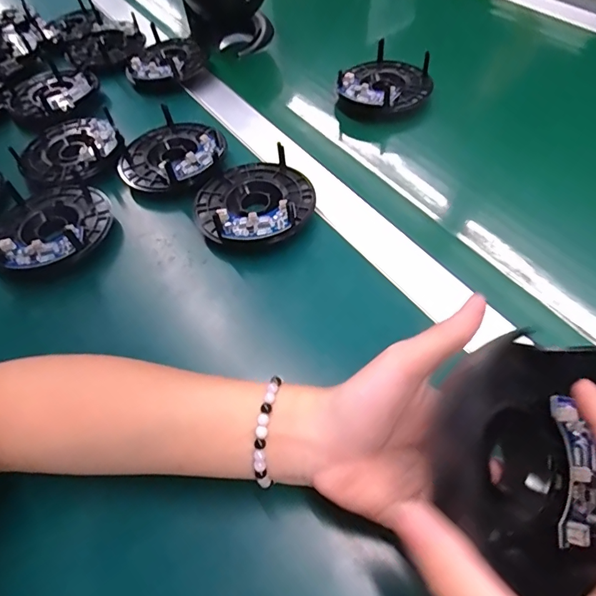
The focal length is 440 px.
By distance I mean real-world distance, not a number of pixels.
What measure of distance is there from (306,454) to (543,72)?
3.898 ft

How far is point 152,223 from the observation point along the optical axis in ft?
1.311

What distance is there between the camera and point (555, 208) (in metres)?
1.128

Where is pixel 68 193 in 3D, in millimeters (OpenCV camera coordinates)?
(-209, -95, 403)

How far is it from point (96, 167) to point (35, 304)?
0.148 m

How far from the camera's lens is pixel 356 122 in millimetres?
476

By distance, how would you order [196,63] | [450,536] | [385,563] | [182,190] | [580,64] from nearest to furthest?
[450,536] → [385,563] → [182,190] → [196,63] → [580,64]

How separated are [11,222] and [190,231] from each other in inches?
6.32

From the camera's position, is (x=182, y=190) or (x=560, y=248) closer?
(x=182, y=190)

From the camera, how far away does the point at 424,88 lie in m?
0.463

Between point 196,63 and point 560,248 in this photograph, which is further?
point 560,248

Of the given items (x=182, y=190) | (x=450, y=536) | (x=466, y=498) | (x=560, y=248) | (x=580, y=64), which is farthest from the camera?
(x=560, y=248)

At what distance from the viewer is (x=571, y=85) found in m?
1.048

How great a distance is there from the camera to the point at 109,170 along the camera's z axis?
0.426 metres

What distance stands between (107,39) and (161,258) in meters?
0.399

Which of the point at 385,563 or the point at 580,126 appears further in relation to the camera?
the point at 580,126

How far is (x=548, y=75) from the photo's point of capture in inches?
41.34

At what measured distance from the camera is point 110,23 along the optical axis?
589 mm

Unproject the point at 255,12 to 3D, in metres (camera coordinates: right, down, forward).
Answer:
(-0.055, -0.371, 0.573)

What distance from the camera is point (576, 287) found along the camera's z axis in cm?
114.2

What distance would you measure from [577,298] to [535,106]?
1.624ft

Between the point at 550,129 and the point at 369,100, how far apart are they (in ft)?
2.831

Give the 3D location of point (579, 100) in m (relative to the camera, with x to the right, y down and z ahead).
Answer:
(0.668, -0.469, 1.048)
